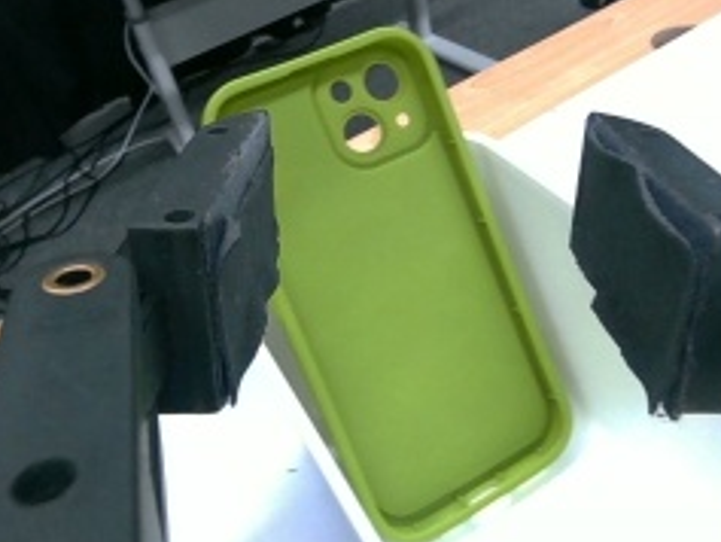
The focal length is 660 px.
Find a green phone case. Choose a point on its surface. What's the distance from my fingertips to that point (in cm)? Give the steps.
Where the fingertips would meet: pixel (441, 204), depth ≈ 11.2 cm
Green phone case: pixel (400, 306), depth ≈ 21.5 cm
Forward = object depth − fingertip depth = 21.5 − 11.2 = 10.3 cm
Right of the fingertips ≈ -0.4 cm
Down from the fingertips ≈ 3.5 cm
Distance = √(forward² + right² + down²) = √(10.3² + (-0.4)² + 3.5²) = 10.9 cm
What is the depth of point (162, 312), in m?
0.081
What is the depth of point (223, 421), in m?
0.263
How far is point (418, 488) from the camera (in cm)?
21.4
